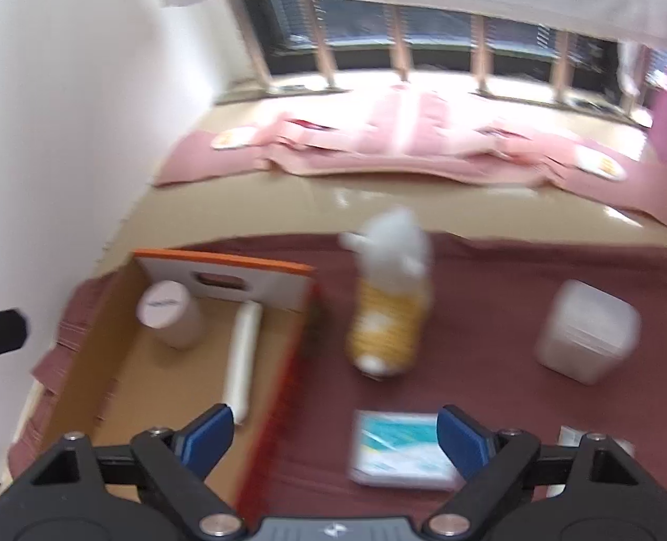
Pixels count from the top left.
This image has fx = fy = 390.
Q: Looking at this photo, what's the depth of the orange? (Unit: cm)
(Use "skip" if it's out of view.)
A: skip
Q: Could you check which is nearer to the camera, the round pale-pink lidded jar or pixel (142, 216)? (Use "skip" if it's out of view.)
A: The round pale-pink lidded jar is closer.
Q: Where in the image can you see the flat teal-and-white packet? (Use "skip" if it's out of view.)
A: (402, 451)
